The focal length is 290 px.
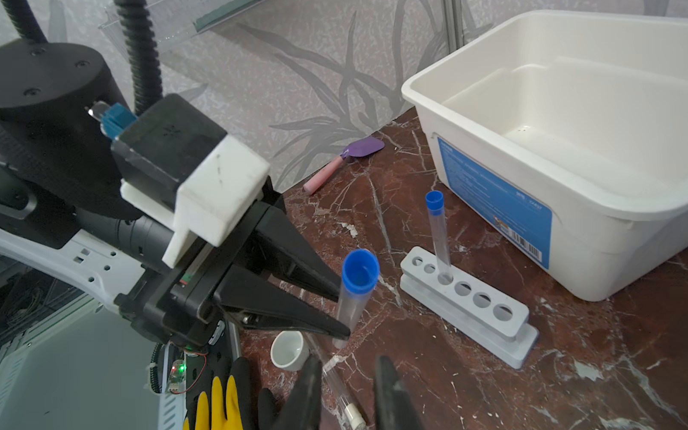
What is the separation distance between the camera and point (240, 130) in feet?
2.146

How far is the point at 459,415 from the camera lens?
0.977 feet

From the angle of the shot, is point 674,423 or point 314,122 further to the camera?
point 314,122

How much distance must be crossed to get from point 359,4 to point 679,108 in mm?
556

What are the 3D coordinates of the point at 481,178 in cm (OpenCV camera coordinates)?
(16.8, -4.2, 35.0)

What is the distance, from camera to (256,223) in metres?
0.179

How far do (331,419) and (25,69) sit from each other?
1.231ft

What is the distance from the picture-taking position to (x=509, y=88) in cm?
47.0

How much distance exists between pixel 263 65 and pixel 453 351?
0.597 metres

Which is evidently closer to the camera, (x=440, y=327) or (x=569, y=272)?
(x=569, y=272)

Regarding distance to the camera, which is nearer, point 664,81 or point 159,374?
point 664,81

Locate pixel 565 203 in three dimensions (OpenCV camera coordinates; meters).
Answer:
(0.187, -0.010, 0.244)

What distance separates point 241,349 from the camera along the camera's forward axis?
441 millimetres

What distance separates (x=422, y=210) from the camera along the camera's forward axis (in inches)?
19.12

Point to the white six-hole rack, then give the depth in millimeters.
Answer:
(468, 300), 315 millimeters

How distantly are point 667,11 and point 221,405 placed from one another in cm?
77.6

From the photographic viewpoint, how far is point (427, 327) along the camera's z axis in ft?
1.192

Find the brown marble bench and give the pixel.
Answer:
(567, 389)

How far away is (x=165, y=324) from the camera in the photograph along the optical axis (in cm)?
15.2
